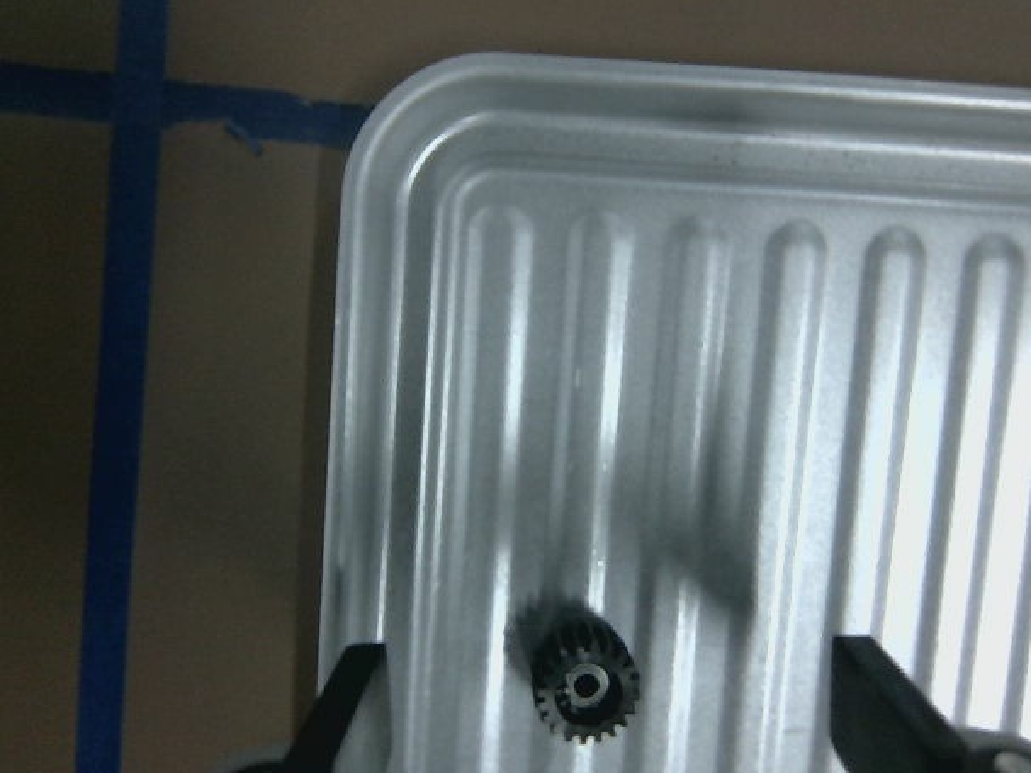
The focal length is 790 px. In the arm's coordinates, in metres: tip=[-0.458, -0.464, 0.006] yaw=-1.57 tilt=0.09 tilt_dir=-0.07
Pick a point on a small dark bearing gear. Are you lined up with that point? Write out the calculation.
Small dark bearing gear: pixel (581, 687)
Where the gripper would land: (605, 663)
Offset right in the image ≈ -0.005 m
Offset up in the image ≈ -0.006 m
Image right, in the arm's axes = (cos(yaw), sin(yaw)) = (cos(-1.57), sin(-1.57)) = (0.001, -1.000)
Image up, in the arm's axes = (-sin(yaw), cos(yaw)) = (1.000, 0.001)
Move = offset right * image right + offset up * image up = -0.005 * (0.001, -1.000) + (-0.006) * (1.000, 0.001) = (-0.006, 0.005) m
Goal = tip + move = (-0.458, -0.464) + (-0.006, 0.005) = (-0.464, -0.459) m
Distance to move = sqrt((-0.006)^2 + 0.005^2) = 0.008 m
Lined up (within 0.02 m)? 0.008 < 0.02, so yes
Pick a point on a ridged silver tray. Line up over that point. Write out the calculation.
Ridged silver tray: pixel (512, 141)
Where the gripper would land: (605, 663)
Offset right in the image ≈ -0.017 m
Offset up in the image ≈ 0.105 m
Image right, in the arm's axes = (cos(yaw), sin(yaw)) = (cos(-1.57), sin(-1.57)) = (0.001, -1.000)
Image up, in the arm's axes = (-sin(yaw), cos(yaw)) = (1.000, 0.001)
Move = offset right * image right + offset up * image up = -0.017 * (0.001, -1.000) + 0.105 * (1.000, 0.001) = (0.105, 0.017) m
Goal = tip + move = (-0.458, -0.464) + (0.105, 0.017) = (-0.353, -0.447) m
Distance to move = sqrt(0.105^2 + 0.017^2) = 0.106 m
Lined up before moving (within 0.02 m)? 0.106 >= 0.02, so no
